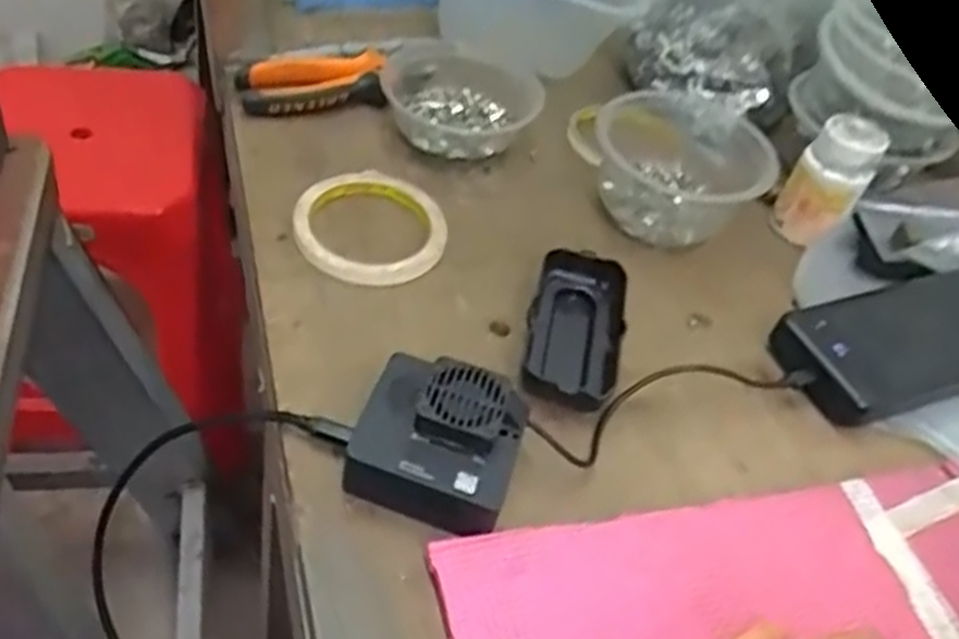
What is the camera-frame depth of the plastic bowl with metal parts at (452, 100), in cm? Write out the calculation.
Edges: (383, 92), (545, 93)
Real span across the view ≈ 12.1 cm
Apparent span = √((545 − 383)² + (93 − 92)²) = 162 px
Focal length ≈ 870 px
Distance from the camera = focal length × real span ÷ apparent span = 870 × 12.1 ÷ 162 = 65.0 cm
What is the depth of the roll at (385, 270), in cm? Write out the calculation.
Edges: (292, 229), (447, 229)
Real span across the view ≈ 10.1 cm
Apparent span = 447 − 292 = 155 px
Distance from the camera = focal length × real span ÷ apparent span = 870 × 10.1 ÷ 155 = 56.7 cm
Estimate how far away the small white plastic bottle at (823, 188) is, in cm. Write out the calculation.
Edges: (868, 119), (789, 242)
Real span across the view ≈ 9.8 cm
Apparent span = √((868 − 789)² + (242 − 119)²) = 146 px
Distance from the camera = focal length × real span ÷ apparent span = 870 × 9.8 ÷ 146 = 58.4 cm
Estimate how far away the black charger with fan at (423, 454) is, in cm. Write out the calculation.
Edges: (359, 415), (513, 470)
Real span across the view ≈ 8.1 cm
Apparent span = √((513 − 359)² + (470 − 415)²) = 164 px
Distance from the camera = focal length × real span ÷ apparent span = 870 × 8.1 ÷ 164 = 43.0 cm
